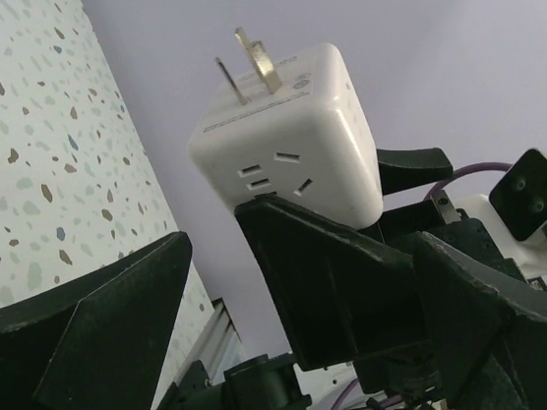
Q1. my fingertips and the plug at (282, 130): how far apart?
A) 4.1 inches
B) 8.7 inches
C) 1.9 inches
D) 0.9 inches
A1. C

